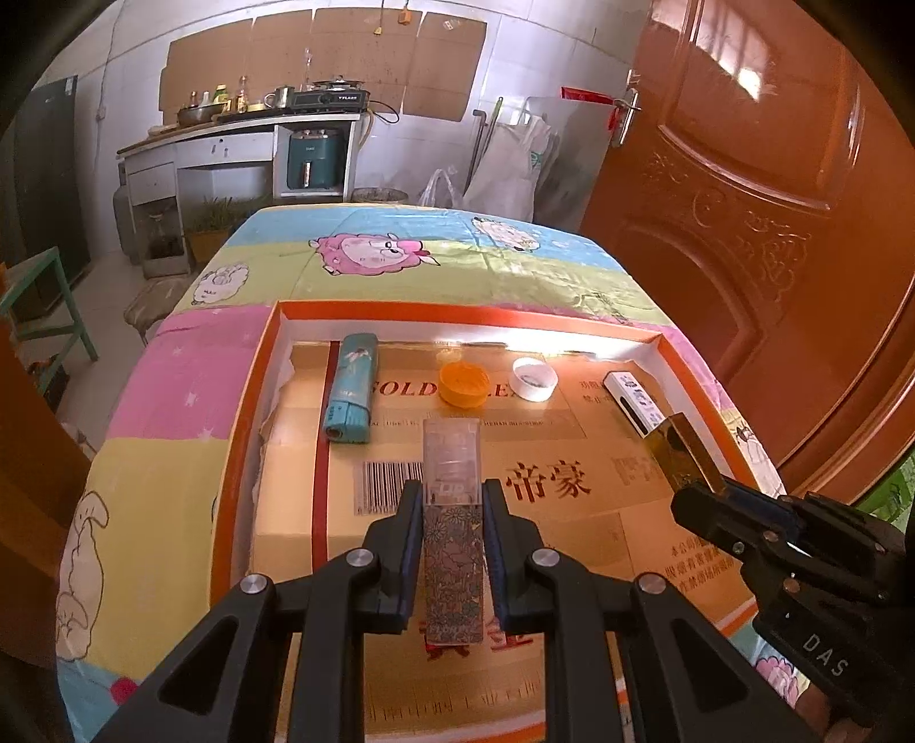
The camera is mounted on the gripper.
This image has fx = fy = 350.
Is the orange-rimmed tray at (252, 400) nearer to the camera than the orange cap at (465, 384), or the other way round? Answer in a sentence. Out of the orange cap at (465, 384) and the orange-rimmed tray at (252, 400), closest to the camera is the orange-rimmed tray.
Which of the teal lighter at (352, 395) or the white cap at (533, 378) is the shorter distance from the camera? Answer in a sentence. Between the teal lighter at (352, 395) and the white cap at (533, 378), the one more in the foreground is the teal lighter.
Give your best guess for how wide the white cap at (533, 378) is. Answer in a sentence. The white cap at (533, 378) measures 3.1 cm across.
